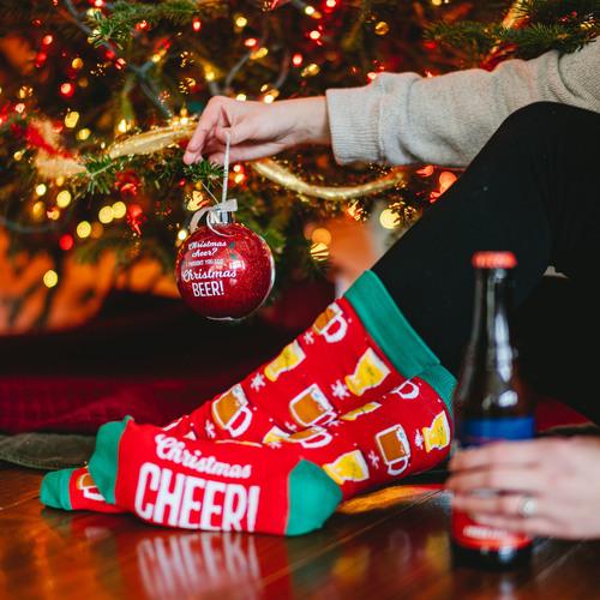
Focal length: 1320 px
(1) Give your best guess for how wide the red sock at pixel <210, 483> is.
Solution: Probably around 72 millimetres.
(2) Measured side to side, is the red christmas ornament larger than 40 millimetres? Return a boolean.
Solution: True
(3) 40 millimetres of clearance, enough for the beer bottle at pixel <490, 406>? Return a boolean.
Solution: False
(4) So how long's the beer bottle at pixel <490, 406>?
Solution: It's about 231 millimetres long.
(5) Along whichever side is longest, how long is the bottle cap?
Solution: 31 millimetres or so.
